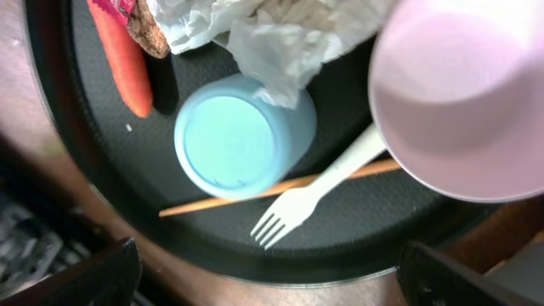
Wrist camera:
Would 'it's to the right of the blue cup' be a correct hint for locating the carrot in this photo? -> No
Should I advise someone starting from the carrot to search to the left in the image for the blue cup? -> No
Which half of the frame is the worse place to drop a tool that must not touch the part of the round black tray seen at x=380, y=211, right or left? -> Right
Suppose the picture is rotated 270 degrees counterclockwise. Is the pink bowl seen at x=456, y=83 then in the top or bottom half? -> Bottom
